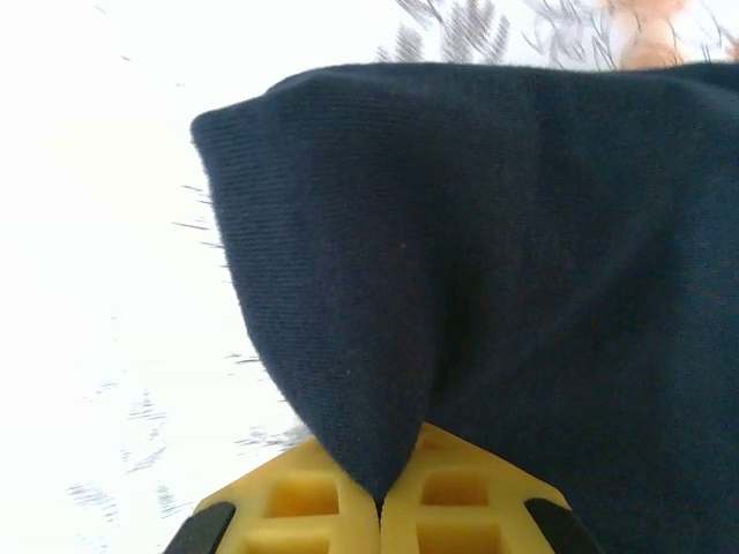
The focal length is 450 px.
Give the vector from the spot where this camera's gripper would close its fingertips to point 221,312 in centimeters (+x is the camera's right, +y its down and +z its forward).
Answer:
(-3.9, -2.7, 1.9)

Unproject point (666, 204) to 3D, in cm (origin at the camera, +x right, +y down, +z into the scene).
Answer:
(8.3, -2.0, 12.6)

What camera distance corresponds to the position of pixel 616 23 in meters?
0.13

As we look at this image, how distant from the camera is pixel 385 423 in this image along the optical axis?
0.220 ft

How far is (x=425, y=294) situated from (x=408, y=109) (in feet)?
0.10

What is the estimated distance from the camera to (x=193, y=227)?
107 millimetres

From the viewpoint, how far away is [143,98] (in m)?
0.10

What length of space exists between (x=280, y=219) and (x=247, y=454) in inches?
3.35

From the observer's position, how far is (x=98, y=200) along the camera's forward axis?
0.10 metres

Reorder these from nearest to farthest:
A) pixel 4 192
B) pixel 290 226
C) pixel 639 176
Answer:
1. pixel 290 226
2. pixel 4 192
3. pixel 639 176

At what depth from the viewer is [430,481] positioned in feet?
0.23

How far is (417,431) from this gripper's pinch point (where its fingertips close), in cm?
2.3

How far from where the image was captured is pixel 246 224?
61mm

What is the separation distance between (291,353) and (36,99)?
0.08 m

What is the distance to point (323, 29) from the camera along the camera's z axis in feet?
0.35

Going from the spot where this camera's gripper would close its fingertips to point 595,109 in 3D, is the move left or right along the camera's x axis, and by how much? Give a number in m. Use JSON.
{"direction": "right", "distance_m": 0.056}

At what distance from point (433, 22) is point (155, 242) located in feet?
0.29

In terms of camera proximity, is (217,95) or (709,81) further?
(709,81)

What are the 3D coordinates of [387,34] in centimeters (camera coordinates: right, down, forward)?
(0.4, -6.0, 11.1)

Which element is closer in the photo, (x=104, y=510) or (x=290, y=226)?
(x=290, y=226)

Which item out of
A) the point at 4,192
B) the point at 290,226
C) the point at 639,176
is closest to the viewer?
the point at 290,226

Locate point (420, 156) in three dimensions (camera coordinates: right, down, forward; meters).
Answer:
(0.008, -0.019, 0.072)

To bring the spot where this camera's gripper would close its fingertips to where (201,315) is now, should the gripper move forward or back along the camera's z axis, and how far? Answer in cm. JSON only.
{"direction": "forward", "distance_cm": 1.8}

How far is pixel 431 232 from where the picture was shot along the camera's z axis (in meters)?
0.08

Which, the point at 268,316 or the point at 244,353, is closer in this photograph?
the point at 268,316

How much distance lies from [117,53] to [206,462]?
10.1 centimetres

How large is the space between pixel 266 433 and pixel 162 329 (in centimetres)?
3.9
